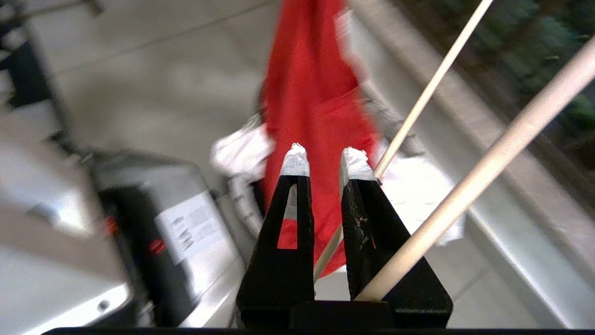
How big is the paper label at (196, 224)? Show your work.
Real span ≈ 10.8 cm
Endpoints: (165, 239), (219, 214)
Span in pixels = √((219 - 165)² + (239 - 214)²) = 60 px
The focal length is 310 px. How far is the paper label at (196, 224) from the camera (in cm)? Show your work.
Distance from the camera = focal length · real span / span in pixels = 310 · 10.8 / 60 = 55.8 cm
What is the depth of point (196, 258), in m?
0.555
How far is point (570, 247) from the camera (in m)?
0.644
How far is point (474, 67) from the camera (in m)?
0.741
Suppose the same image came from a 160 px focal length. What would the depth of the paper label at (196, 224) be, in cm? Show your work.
Distance from the camera = focal length · real span / span in pixels = 160 · 10.8 / 60 = 28.8 cm
